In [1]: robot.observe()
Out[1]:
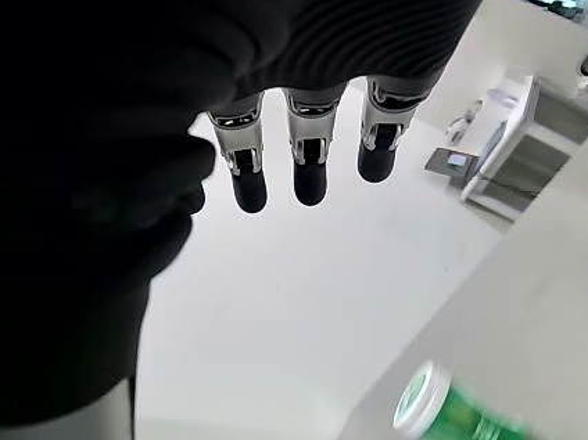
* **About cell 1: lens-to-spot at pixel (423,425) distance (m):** 0.305
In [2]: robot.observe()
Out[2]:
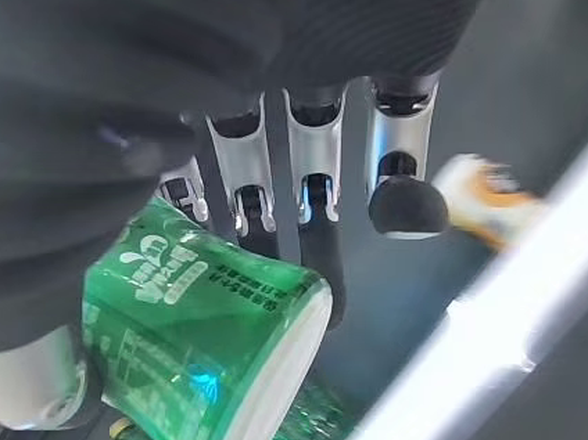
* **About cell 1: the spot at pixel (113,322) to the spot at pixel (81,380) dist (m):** 0.009
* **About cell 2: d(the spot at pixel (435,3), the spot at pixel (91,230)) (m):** 0.070
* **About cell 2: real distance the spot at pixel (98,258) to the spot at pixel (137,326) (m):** 0.034
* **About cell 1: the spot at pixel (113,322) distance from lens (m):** 0.060
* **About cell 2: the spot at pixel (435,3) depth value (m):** 0.078
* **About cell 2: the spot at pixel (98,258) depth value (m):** 0.076
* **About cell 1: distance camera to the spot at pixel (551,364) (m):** 0.344
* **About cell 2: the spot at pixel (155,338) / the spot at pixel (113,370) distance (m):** 0.014
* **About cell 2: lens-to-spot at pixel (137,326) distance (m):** 0.104
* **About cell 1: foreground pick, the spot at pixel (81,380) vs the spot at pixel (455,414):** spot at pixel (81,380)
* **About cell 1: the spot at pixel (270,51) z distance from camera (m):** 0.070
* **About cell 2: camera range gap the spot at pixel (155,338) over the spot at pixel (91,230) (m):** 0.031
